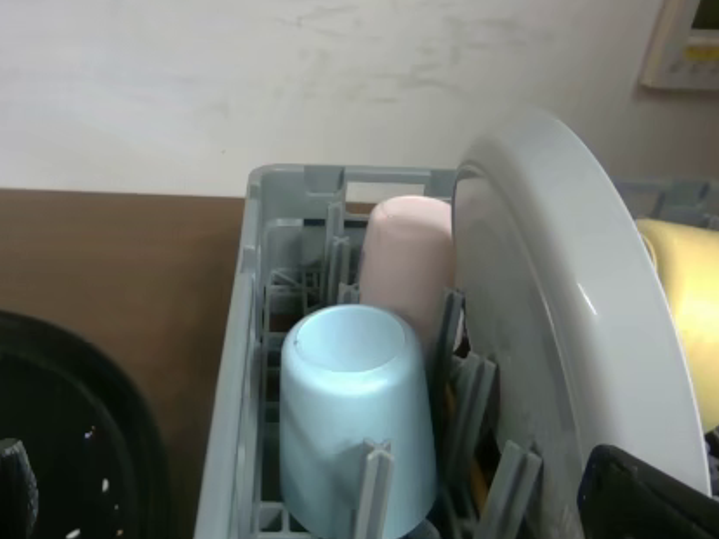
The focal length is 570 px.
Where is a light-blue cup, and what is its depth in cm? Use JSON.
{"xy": [351, 359], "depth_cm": 21.7}
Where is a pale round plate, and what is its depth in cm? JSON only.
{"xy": [568, 317], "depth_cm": 14.2}
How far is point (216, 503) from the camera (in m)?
0.165
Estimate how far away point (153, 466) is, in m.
0.279
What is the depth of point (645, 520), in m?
0.077
